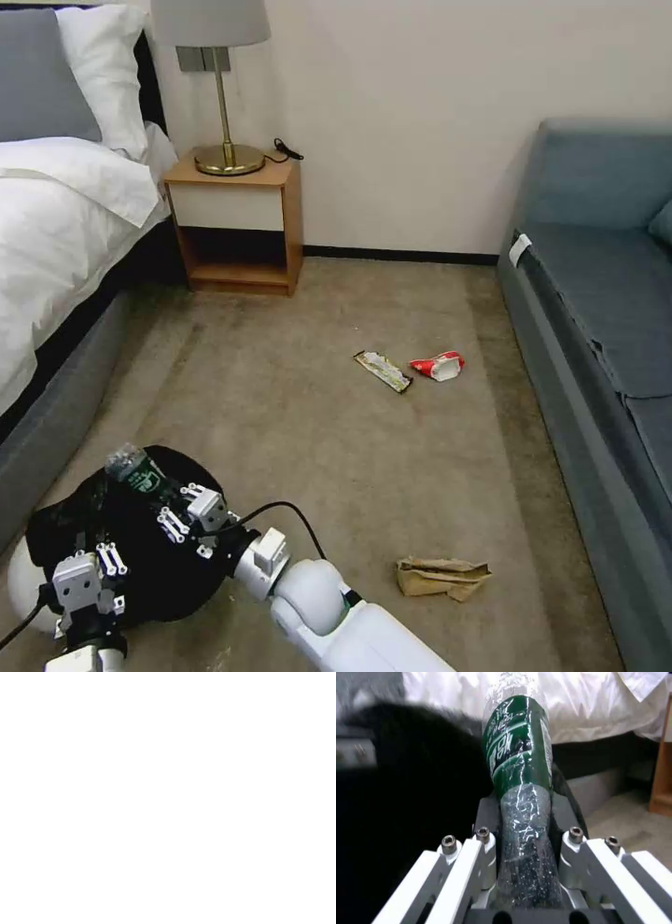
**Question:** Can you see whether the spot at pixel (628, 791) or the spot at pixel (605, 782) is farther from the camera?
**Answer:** The spot at pixel (628, 791)

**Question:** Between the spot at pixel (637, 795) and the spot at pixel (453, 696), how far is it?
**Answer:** 1.164 m

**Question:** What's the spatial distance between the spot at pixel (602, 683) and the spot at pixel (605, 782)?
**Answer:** 0.416 m

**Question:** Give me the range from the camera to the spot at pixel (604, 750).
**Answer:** 0.779 m

